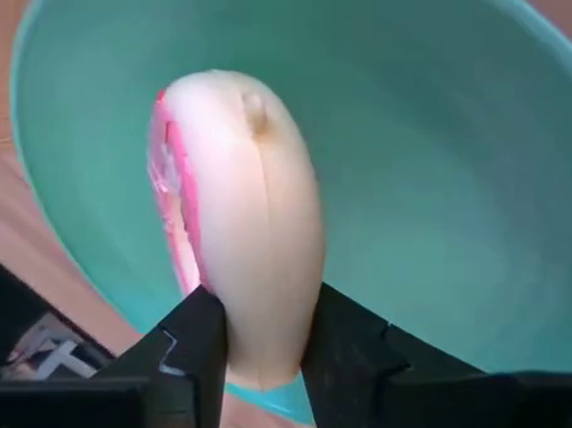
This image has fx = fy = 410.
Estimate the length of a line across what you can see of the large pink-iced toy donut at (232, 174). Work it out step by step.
Actual span ~ 7.1 cm
Opposite edges: (204, 72), (288, 382)
Span in the image = sqrt((288 - 204)**2 + (382 - 72)**2) = 321 px
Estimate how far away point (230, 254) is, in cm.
7.9
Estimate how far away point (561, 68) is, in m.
0.078
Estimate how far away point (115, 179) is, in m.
0.167
